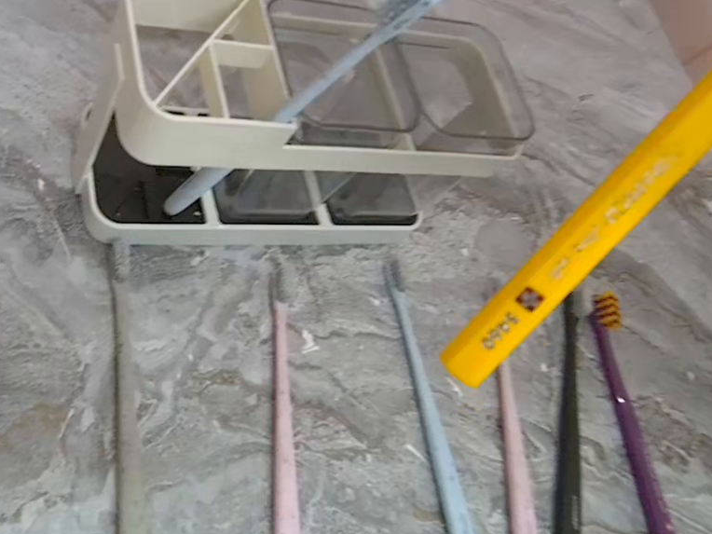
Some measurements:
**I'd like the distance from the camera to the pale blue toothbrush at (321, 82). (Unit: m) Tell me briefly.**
In this image, the depth of the pale blue toothbrush at (321, 82) is roughly 0.266 metres.

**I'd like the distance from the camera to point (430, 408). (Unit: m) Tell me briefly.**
In this image, the depth of point (430, 408) is roughly 0.404 metres.

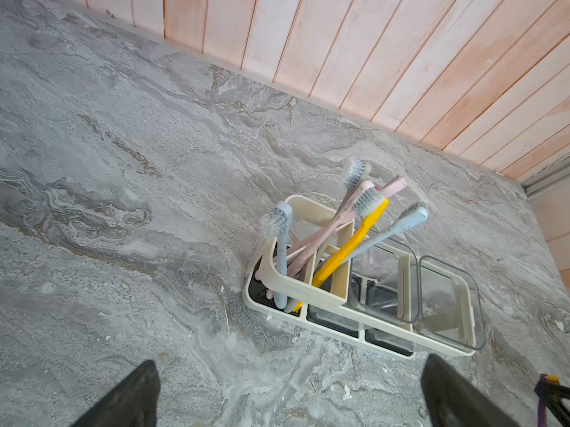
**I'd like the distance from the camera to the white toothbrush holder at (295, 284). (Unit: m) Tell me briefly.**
In this image, the depth of the white toothbrush holder at (295, 284) is roughly 0.209 metres.

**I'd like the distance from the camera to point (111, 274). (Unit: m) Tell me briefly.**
In this image, the depth of point (111, 274) is roughly 0.271 metres.

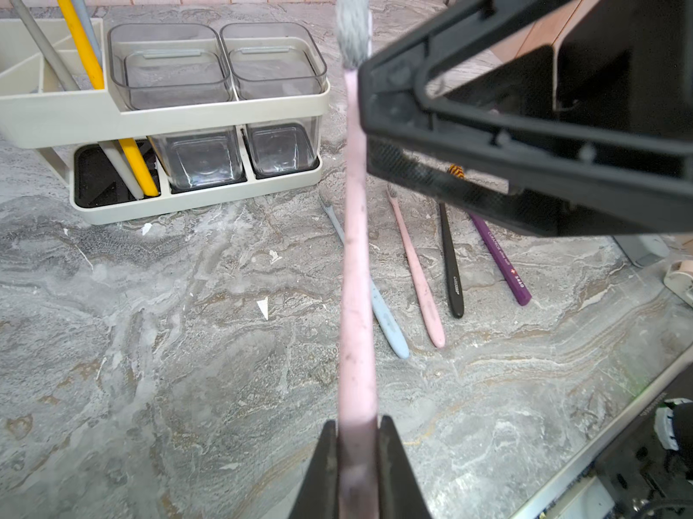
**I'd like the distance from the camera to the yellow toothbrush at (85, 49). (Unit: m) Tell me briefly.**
In this image, the depth of the yellow toothbrush at (85, 49) is roughly 0.193 metres.

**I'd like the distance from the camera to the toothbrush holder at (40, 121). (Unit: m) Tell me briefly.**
In this image, the depth of the toothbrush holder at (40, 121) is roughly 0.192 metres.

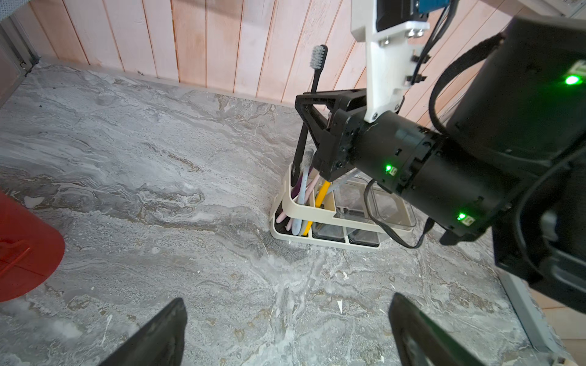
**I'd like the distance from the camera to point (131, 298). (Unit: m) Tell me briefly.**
In this image, the depth of point (131, 298) is roughly 0.268 metres.

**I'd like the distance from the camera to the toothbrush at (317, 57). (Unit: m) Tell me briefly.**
In this image, the depth of the toothbrush at (317, 57) is roughly 0.199 metres.

